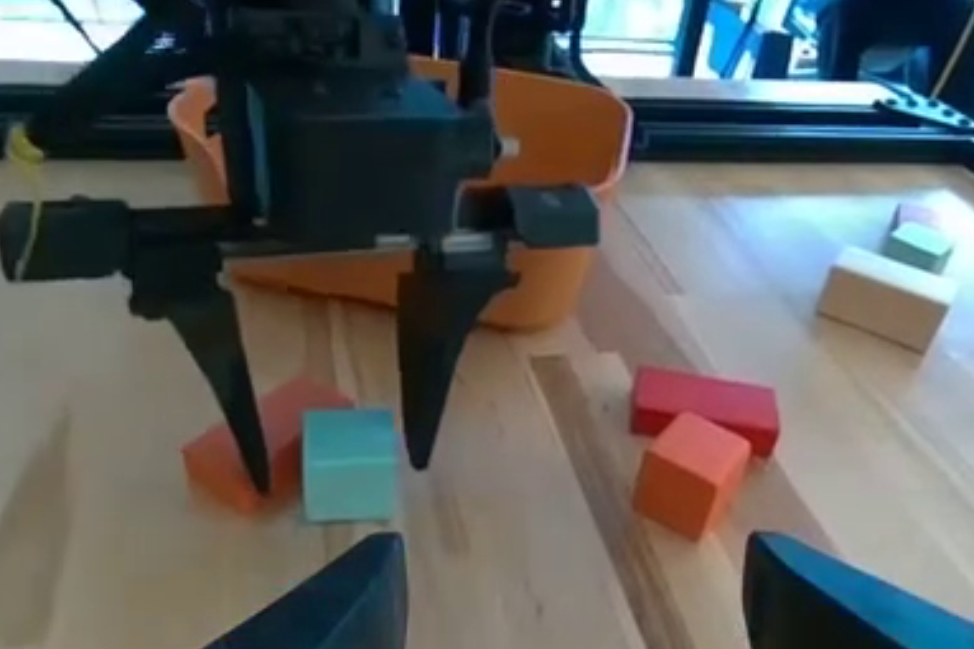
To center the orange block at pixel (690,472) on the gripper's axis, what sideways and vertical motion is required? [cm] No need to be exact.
Right: 5 cm, down: 6 cm

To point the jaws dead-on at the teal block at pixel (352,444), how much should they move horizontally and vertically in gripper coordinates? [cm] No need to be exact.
Left: 6 cm, down: 5 cm

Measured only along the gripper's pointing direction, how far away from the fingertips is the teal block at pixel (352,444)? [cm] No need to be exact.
17 cm

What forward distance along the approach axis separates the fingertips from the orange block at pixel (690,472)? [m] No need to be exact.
0.17 m

